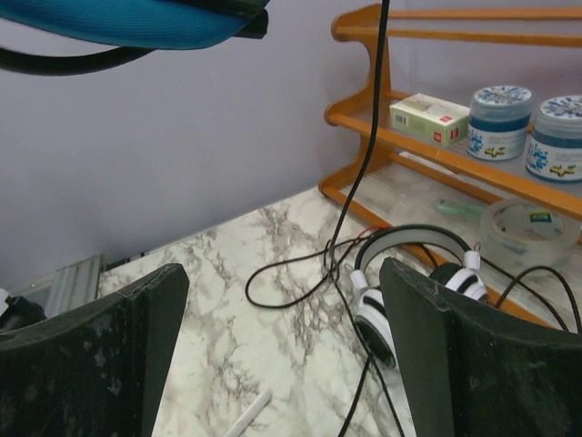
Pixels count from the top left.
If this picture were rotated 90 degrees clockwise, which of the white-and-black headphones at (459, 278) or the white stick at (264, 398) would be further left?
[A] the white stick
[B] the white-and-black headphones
[A]
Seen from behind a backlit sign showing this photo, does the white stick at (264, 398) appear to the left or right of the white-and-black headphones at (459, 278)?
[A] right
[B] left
[A]
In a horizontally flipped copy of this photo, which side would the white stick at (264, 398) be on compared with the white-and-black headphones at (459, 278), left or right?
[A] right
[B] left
[A]
